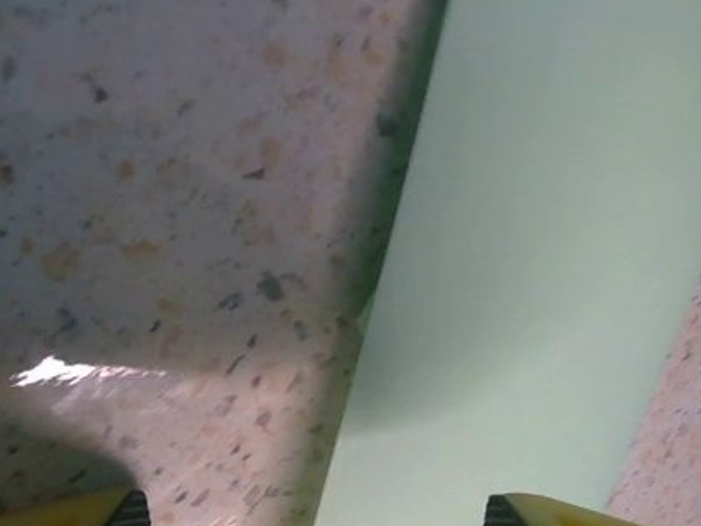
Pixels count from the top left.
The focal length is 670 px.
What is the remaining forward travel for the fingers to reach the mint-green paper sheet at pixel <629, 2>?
4.7 cm
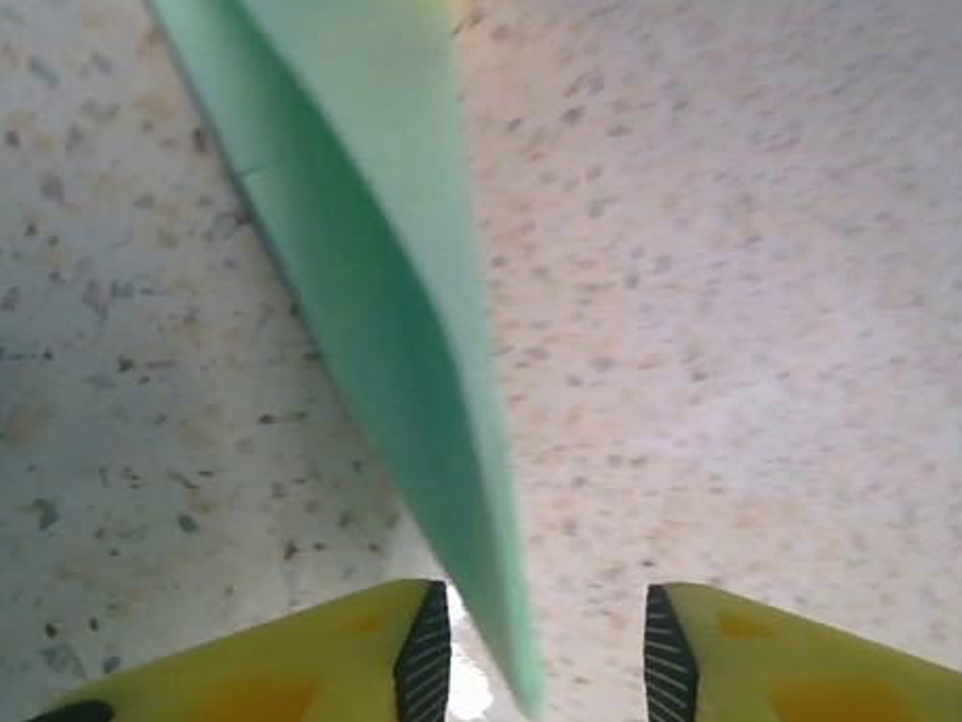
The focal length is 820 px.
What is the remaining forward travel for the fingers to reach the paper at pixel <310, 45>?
6.4 cm
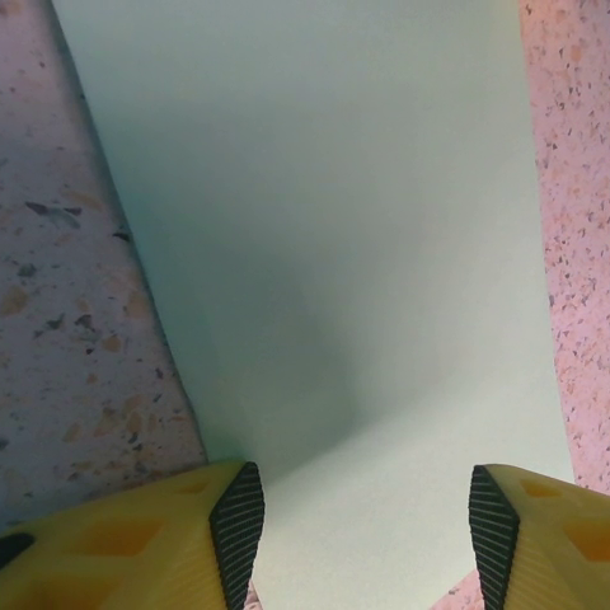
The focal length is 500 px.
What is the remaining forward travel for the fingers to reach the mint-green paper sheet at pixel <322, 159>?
2.7 cm
